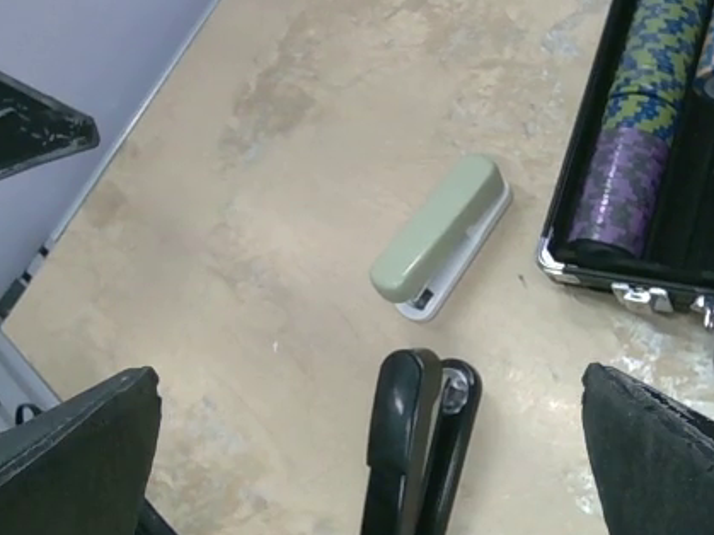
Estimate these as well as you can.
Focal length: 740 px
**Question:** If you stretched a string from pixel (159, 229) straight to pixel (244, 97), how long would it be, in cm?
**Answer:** 13.2 centimeters

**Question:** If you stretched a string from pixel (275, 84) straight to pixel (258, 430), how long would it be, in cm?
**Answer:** 28.9 centimeters

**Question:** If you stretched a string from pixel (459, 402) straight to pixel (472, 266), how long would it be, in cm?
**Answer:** 8.9 centimeters

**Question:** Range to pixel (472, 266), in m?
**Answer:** 0.465 meters

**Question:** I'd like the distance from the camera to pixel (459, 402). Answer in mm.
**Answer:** 426 millimeters

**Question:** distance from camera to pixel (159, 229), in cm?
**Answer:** 62.6 centimeters

